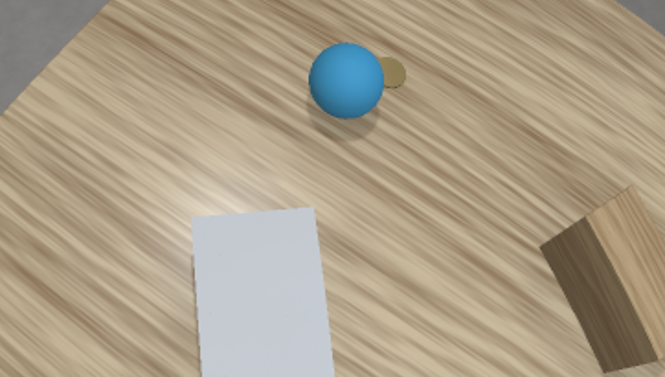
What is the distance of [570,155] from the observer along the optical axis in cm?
39.2

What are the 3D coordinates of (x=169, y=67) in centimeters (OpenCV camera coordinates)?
(-9.9, -7.5, 36.6)

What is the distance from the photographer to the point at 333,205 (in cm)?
35.1

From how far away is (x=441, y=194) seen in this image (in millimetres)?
365

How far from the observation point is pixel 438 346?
331 mm

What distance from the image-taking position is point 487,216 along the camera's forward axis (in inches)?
14.36

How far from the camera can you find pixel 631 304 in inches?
11.82

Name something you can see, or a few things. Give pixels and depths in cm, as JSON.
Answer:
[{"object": "block", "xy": [261, 319], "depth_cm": 28.0}, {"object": "ball", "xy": [346, 81], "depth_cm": 33.5}, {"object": "coin", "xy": [392, 72], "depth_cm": 38.8}]

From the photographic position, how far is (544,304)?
35.1cm

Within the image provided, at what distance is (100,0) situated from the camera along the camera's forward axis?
136.7 centimetres

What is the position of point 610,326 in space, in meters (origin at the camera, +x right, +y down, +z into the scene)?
(0.160, 0.076, 0.322)
